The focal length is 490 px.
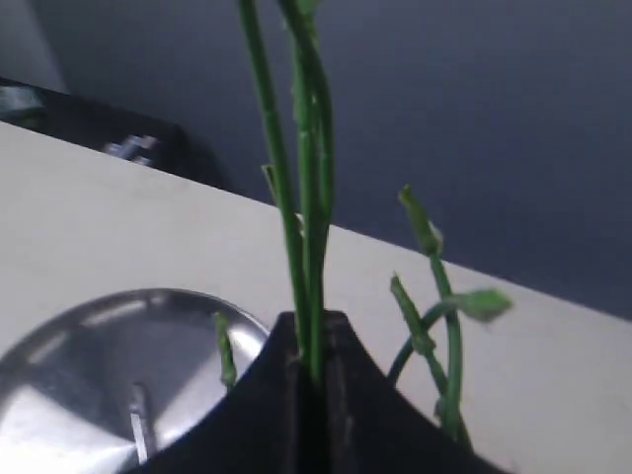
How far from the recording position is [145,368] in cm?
39.1

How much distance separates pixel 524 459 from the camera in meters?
0.365

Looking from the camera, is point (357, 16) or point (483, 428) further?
point (357, 16)

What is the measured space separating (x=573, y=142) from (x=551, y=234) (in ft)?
0.545

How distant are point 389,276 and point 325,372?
391 mm

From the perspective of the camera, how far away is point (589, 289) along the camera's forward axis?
79.1 centimetres

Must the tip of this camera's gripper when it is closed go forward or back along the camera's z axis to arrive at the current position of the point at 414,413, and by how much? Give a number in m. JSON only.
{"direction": "back", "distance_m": 0.045}

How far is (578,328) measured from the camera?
44.7cm

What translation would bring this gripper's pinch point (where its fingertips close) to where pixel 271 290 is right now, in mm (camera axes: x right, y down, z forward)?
(-40, 37, 335)

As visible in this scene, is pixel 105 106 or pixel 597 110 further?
pixel 105 106

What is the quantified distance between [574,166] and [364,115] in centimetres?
30.1

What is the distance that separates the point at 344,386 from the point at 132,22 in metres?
0.868

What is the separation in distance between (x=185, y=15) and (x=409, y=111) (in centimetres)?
37.7

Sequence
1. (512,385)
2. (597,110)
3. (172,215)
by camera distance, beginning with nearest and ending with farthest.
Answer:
(512,385) → (172,215) → (597,110)

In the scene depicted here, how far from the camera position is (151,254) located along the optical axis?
47.9 cm

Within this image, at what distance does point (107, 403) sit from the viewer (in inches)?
14.67

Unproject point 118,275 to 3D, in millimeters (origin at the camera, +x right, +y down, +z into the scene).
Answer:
(-184, 54, 460)

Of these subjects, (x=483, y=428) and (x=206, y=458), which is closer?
(x=206, y=458)

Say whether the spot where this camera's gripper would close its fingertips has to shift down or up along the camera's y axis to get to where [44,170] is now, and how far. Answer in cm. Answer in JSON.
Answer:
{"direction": "up", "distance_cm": 8.5}

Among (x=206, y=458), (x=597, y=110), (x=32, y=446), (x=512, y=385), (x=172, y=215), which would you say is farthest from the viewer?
(x=597, y=110)

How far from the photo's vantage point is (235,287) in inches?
17.92

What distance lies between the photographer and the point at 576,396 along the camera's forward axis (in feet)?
1.319

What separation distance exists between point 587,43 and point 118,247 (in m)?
0.561

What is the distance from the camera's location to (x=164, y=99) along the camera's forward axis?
905 mm

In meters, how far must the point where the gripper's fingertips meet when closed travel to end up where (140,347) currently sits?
0.325

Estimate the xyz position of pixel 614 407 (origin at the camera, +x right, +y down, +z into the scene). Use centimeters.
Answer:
(24.3, 15.4, 39.8)

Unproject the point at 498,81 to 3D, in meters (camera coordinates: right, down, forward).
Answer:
(0.237, -0.175, 0.633)
